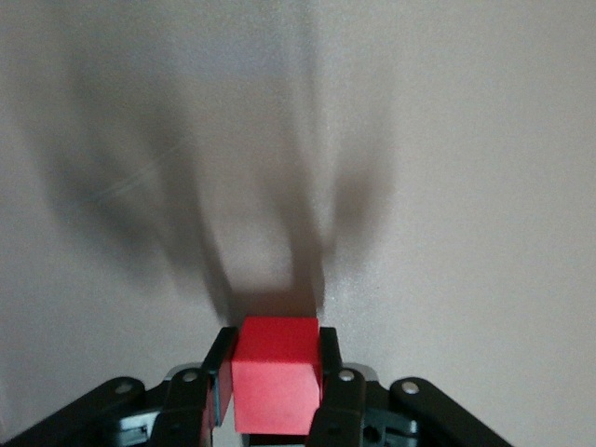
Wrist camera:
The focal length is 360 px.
How far does the spot at pixel (56, 265) lie from the point of view of this shot? No need to be exact.
I'd say 16 cm.
How far does the spot at pixel (17, 220) lie from the point of view of this shot? No need to be exact.
I'd say 15 cm.
How far does the red cube at (275, 386) lie from the point of view of this shot? No need to be exact.
I'd say 13 cm.
How far does the spot at pixel (435, 241) lie from the point of view of this shot? No need to be exact.
I'd say 16 cm.
How far does the spot at pixel (564, 336) lie from the point of view of this shot? No need to be exact.
I'd say 18 cm.
